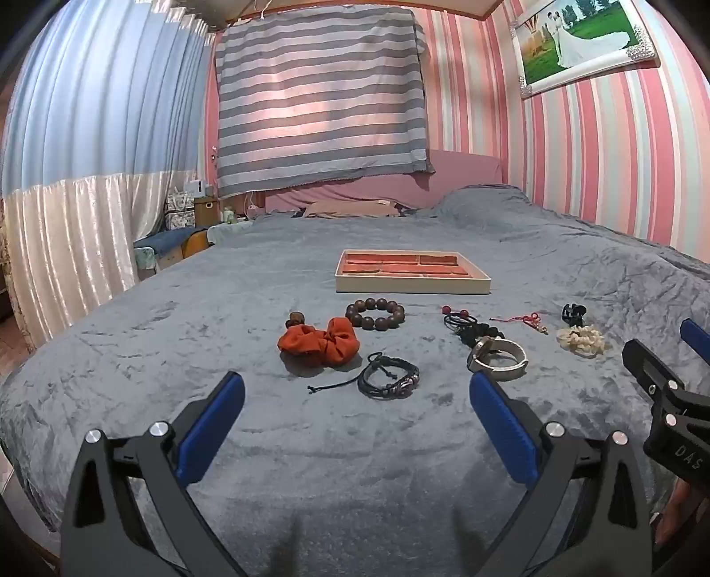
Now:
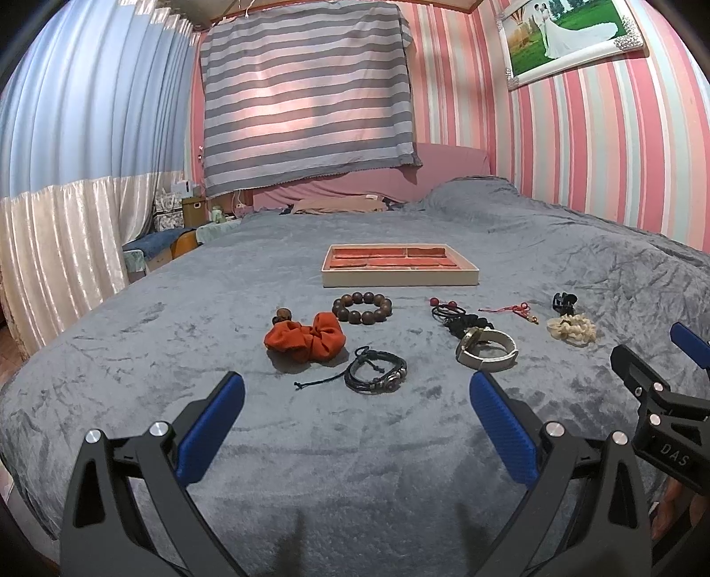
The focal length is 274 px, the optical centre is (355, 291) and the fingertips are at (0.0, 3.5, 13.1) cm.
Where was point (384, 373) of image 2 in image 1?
[396, 379]
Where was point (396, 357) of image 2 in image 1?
[409, 364]
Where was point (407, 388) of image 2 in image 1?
[419, 394]
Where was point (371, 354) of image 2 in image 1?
[384, 361]
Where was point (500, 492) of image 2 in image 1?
[509, 497]
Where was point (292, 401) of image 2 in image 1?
[305, 403]
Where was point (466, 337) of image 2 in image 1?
[477, 346]
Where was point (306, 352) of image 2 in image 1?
[320, 356]
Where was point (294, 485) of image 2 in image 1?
[306, 487]
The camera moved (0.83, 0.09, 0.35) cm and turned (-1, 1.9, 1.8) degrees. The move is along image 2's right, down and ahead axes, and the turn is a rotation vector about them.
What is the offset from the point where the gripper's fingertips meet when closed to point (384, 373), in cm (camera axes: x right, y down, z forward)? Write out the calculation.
Same point in image 1: (396, 379)
Lens distortion: small
Corrected for the turn = (396, 379) rotated by (1, -1.9, -1.8) degrees = (389, 372)
Parallax in x = 389 - 384 = 5 px, too small to triangulate
Depth ≈ 29.4 cm
Right of the camera ≈ 3.1 cm
Down from the camera ≈ 9.2 cm
Offset = (right, down, depth) - fingertips = (3.1, 9.2, 29.4) - (0.0, 3.5, 13.1) = (3.1, 5.7, 16.3) cm
Between the fingers? no
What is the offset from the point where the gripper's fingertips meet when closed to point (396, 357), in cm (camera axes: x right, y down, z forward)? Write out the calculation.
Same point in image 1: (409, 364)
Lens distortion: small
Corrected for the turn = (409, 364) rotated by (1, -1.9, -1.8) degrees = (402, 357)
Parallax in x = 402 - 396 = 6 px, too small to triangulate
Depth ≈ 30.5 cm
Right of the camera ≈ 4.7 cm
Down from the camera ≈ 7.7 cm
Offset = (right, down, depth) - fingertips = (4.7, 7.7, 30.5) - (0.0, 3.5, 13.1) = (4.7, 4.2, 17.4) cm
Between the fingers? no
